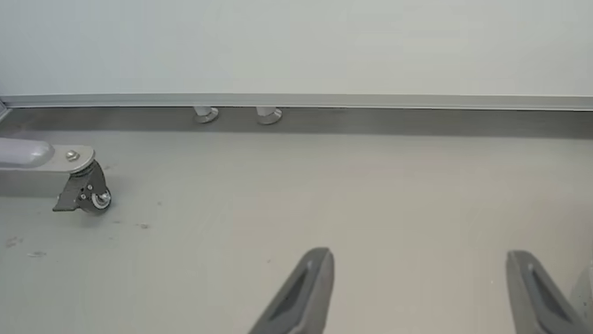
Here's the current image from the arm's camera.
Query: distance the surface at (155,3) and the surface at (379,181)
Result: approximately 328 mm
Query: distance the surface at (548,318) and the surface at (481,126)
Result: approximately 566 mm
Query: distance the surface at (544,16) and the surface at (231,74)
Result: approximately 379 mm
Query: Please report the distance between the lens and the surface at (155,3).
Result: approximately 566 mm
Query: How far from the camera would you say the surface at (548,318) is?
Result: approximately 74 mm
